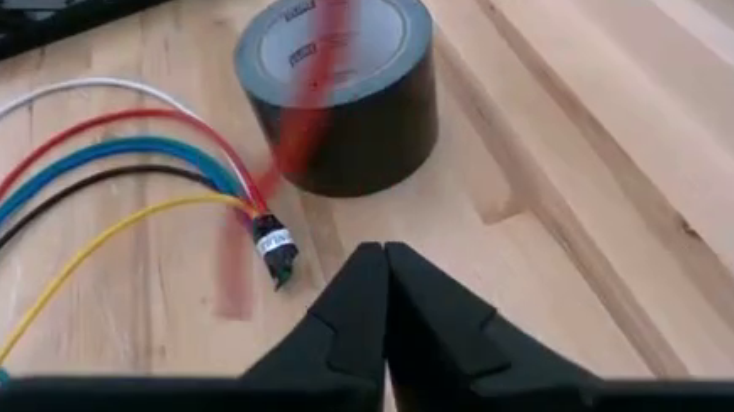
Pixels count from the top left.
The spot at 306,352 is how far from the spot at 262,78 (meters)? approx. 0.230 meters
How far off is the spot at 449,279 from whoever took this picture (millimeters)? approx. 88 millimeters
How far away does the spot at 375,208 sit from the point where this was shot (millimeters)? approx. 306 millimeters
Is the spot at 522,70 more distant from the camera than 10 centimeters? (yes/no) yes
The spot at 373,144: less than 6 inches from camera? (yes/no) no
